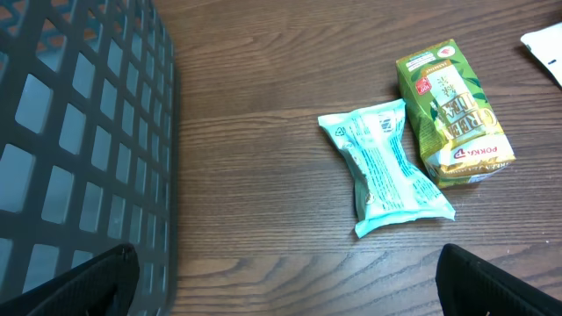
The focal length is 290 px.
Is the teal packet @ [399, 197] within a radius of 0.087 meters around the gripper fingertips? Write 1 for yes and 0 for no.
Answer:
0
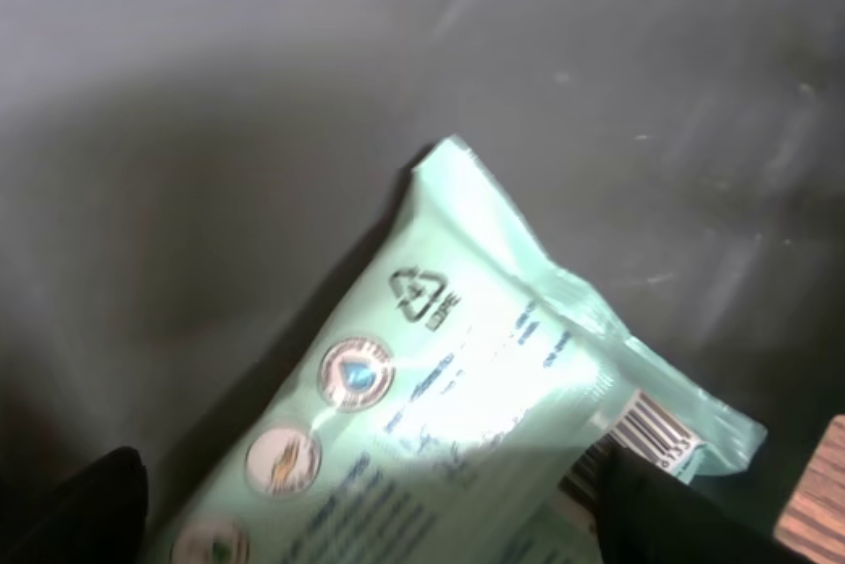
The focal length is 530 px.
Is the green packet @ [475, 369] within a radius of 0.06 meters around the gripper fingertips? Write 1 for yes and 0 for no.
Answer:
1
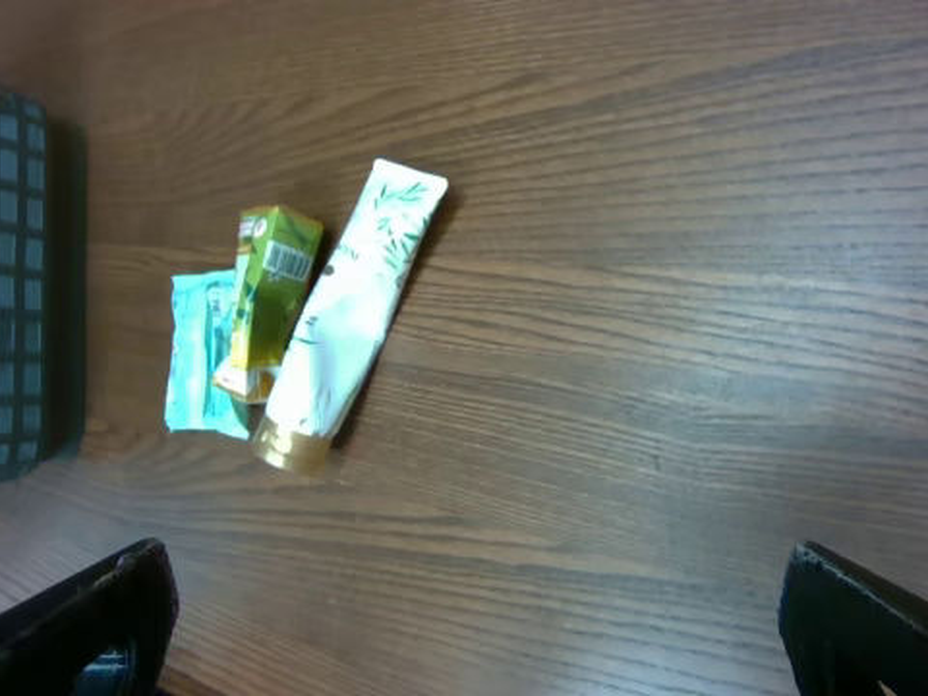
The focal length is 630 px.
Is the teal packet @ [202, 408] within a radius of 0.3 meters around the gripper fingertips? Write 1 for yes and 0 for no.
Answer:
0
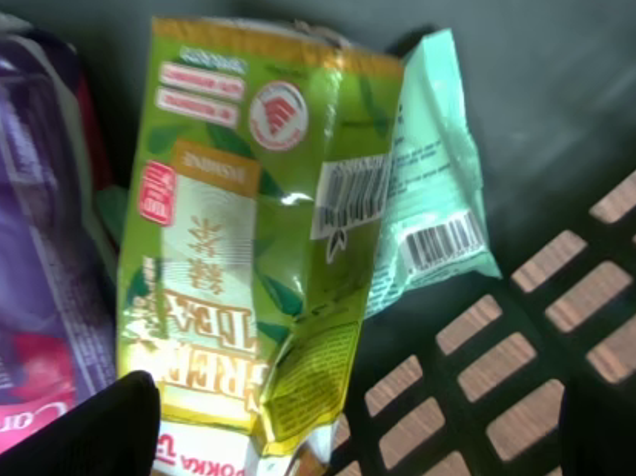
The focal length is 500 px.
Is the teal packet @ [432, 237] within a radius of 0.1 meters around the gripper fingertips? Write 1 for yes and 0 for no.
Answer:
1
